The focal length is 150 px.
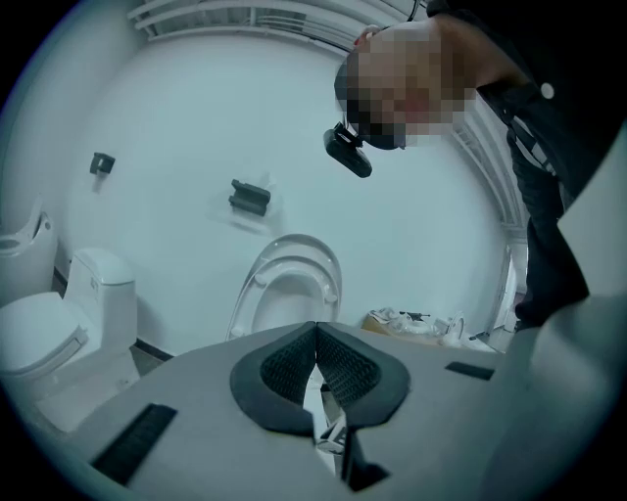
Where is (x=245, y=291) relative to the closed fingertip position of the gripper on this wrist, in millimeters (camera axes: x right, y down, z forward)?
(-231, 82, 335)

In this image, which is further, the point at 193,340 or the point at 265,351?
the point at 193,340

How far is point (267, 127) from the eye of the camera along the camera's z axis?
0.627m

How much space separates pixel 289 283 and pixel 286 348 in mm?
470

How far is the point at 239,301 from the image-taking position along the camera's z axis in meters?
0.436

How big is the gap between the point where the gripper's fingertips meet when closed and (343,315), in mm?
806

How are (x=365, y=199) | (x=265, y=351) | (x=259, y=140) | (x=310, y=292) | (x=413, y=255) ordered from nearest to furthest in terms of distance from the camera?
1. (x=265, y=351)
2. (x=310, y=292)
3. (x=259, y=140)
4. (x=365, y=199)
5. (x=413, y=255)

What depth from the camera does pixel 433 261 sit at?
99.5 cm

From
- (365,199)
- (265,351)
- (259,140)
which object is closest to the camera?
(265,351)

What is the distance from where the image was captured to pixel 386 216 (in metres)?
0.832

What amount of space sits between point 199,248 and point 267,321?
48.1cm

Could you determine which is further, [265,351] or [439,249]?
[439,249]

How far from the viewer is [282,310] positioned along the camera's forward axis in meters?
0.526

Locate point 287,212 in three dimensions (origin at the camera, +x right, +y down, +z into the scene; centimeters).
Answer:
(-12.7, -17.7, 69.2)

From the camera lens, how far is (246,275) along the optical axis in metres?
0.675

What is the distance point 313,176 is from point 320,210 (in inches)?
7.17

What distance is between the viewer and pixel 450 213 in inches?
40.83

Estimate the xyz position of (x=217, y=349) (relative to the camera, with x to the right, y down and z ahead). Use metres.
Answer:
(-0.054, 0.057, 0.065)

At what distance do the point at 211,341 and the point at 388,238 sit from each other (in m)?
1.200

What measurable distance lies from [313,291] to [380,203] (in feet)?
2.135

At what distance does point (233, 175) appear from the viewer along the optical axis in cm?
61.4

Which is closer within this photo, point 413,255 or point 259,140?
point 259,140

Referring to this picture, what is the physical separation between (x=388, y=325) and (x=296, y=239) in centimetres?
76.8

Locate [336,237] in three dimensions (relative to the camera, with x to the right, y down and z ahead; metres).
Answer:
(0.117, -0.064, 0.763)

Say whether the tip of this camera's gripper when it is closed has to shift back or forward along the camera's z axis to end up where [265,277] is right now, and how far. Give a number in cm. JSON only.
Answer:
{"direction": "forward", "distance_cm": 34.8}

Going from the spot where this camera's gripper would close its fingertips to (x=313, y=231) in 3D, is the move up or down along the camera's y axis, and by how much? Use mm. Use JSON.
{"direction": "up", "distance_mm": 144}

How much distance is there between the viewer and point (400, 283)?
913mm
